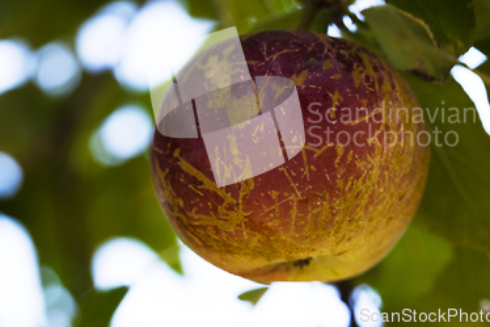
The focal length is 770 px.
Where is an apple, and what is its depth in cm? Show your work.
Pixel: (313, 172)
Edge pixels: (161, 206), (421, 120)
Span in pixels = √((421 − 161)² + (206 − 120)²) = 274 px
Actual span ≈ 7.5 cm
Depth = focal length × actual span ÷ span in pixels = 770 × 7.5 ÷ 274 = 21.1 cm
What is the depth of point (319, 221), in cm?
20.8
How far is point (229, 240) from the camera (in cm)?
21.3
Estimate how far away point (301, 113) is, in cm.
20.5
